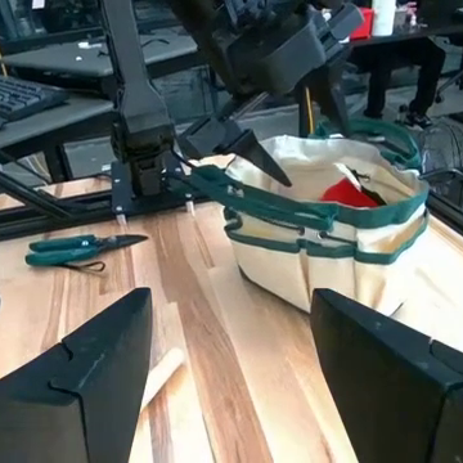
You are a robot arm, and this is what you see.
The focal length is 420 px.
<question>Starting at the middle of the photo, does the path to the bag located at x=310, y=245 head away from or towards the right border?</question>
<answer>Towards.</answer>
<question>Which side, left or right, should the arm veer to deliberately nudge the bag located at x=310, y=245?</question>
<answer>Right.</answer>
